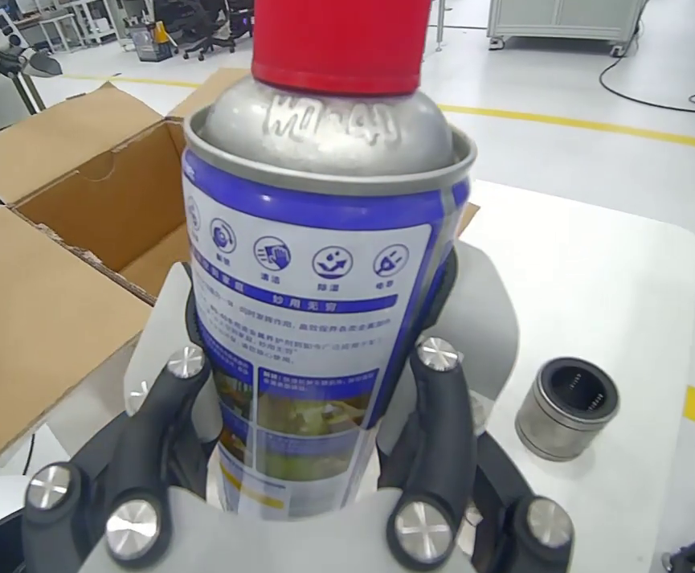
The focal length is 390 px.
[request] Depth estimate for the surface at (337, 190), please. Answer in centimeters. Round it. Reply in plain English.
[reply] The picture puts the surface at (337, 190) at a depth of 6 centimetres.
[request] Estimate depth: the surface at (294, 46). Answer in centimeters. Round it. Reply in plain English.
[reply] Measured from the camera, the surface at (294, 46) is 6 centimetres away.
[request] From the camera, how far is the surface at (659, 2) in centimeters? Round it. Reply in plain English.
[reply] The surface at (659, 2) lies at roughly 366 centimetres from the camera.
